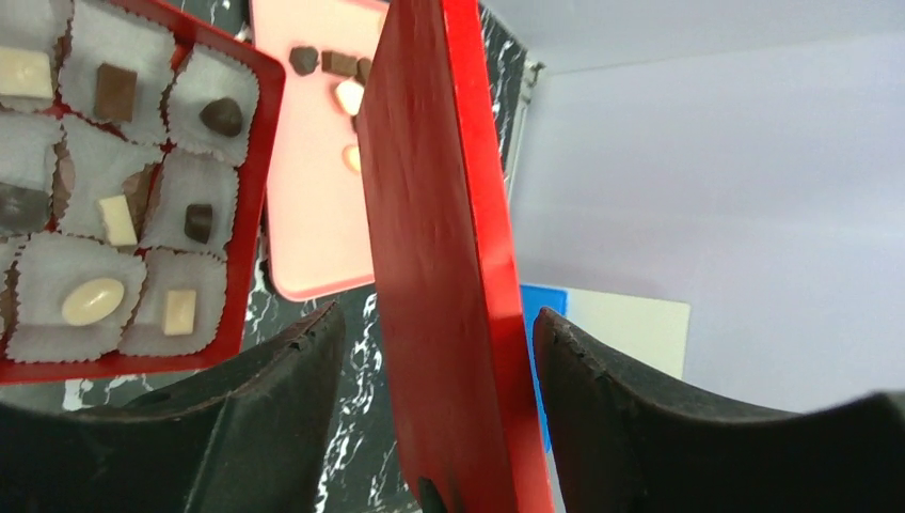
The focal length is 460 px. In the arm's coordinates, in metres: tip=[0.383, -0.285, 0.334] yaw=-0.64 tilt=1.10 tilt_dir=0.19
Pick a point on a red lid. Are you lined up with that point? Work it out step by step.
Red lid: at (444, 456)
Spot straight below the gripper: (436, 315)
Error right in the image ≈ 0.013 m
Error up in the image ≈ -0.060 m
Image right, in the arm's axes = (cos(yaw), sin(yaw)) = (cos(-0.64), sin(-0.64)) = (0.802, -0.597)
Image up, in the arm's axes = (-sin(yaw), cos(yaw)) = (0.597, 0.802)
Move = error right × image right + error up × image up = 0.013 × (0.802, -0.597) + (-0.060) × (0.597, 0.802) = (-0.025, -0.056) m
Goal = tip + move = (0.383, -0.285) + (-0.025, -0.056) = (0.358, -0.341) m
Length of the move = √((-0.025)² + (-0.056)²) = 0.061 m
Lined up (within 0.02 m)? 0.061 ≥ 0.02, so no
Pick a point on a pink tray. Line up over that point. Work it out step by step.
Pink tray: at (321, 264)
Spot straight below the gripper: (436, 315)
Error right in the image ≈ 0.193 m (as if seen from straight overhead; perspective puts the point's pixel left of the landing spot)
Error up in the image ≈ -0.040 m (as if seen from straight overhead; perspective puts the point's pixel above the landing spot)
Image right, in the arm's axes = (cos(yaw), sin(yaw)) = (cos(-0.64), sin(-0.64)) = (0.802, -0.597)
Image up, in the arm's axes = (-sin(yaw), cos(yaw)) = (0.597, 0.802)
Move = error right × image right + error up × image up = 0.193 × (0.802, -0.597) + (-0.040) × (0.597, 0.802) = (0.131, -0.147) m
Goal = tip + move = (0.383, -0.285) + (0.131, -0.147) = (0.514, -0.432) m
Length of the move = √(0.131² + (-0.147)²) = 0.197 m
Lined up to begin with (within 0.02 m)? 0.197 ≥ 0.02, so no
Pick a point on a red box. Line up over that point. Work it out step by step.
Red box: at (190, 29)
Spot straight below the gripper: (436, 315)
Error right in the image ≈ 0.057 m (as if seen from straight overhead; perspective puts the point's pixel left of the landing spot)
Error up in the image ≈ 0.155 m
Image right, in the arm's axes = (cos(yaw), sin(yaw)) = (cos(-0.64), sin(-0.64)) = (0.802, -0.597)
Image up, in the arm's axes = (-sin(yaw), cos(yaw)) = (0.597, 0.802)
Move = error right × image right + error up × image up = 0.057 × (0.802, -0.597) + 0.155 × (0.597, 0.802) = (0.138, 0.090) m
Goal = tip + move = (0.383, -0.285) + (0.138, 0.090) = (0.521, -0.195) m
Length of the move = √(0.138² + 0.090²) = 0.165 m
Lined up to begin with (within 0.02 m)? 0.165 ≥ 0.02, so no
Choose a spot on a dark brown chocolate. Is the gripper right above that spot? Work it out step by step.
Dark brown chocolate: at (117, 80)
Spot straight below the gripper: (436, 315)
Error right in the image ≈ 0.013 m (as if seen from straight overhead; perspective puts the point's pixel left of the landing spot)
Error up in the image ≈ 0.113 m
Image right, in the arm's axes = (cos(yaw), sin(yaw)) = (cos(-0.64), sin(-0.64)) = (0.802, -0.597)
Image up, in the arm's axes = (-sin(yaw), cos(yaw)) = (0.597, 0.802)
Move = error right × image right + error up × image up = 0.013 × (0.802, -0.597) + 0.113 × (0.597, 0.802) = (0.078, 0.083) m
Goal = tip + move = (0.383, -0.285) + (0.078, 0.083) = (0.461, -0.202) m
Length of the move = √(0.078² + 0.083²) = 0.114 m
Lined up (within 0.02 m)? 0.114 ≥ 0.02, so no
